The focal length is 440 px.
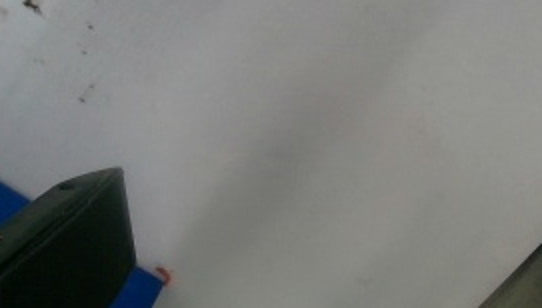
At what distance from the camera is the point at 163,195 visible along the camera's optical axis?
211 millimetres

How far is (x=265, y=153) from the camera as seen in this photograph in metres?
0.20

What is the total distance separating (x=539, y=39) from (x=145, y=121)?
0.18m

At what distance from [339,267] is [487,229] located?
7.6 centimetres

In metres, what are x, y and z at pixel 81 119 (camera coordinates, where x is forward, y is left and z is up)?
(0.203, 0.086, 0.016)

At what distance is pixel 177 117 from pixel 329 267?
0.342ft

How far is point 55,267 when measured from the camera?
70 mm

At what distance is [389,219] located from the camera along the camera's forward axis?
0.686 feet

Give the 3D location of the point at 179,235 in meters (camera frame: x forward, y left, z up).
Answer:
(0.216, 0.045, -0.040)

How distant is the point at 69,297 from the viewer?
2.91 inches

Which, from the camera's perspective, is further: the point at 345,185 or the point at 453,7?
the point at 345,185

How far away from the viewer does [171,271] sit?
22.1 cm

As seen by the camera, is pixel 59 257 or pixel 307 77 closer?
pixel 59 257

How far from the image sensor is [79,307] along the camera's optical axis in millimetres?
77

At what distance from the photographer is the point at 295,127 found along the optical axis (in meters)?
0.20

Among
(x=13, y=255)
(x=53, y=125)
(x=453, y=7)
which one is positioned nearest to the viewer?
(x=13, y=255)

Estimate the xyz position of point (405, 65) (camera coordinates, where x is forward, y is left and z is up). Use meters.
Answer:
(0.190, -0.059, 0.039)

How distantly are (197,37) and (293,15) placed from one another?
0.04 metres

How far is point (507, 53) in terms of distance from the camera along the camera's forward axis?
0.612 feet

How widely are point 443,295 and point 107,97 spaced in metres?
0.19

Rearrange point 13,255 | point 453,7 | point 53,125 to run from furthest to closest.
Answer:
point 53,125 > point 453,7 > point 13,255

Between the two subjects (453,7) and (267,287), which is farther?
(267,287)

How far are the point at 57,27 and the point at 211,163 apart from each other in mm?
87
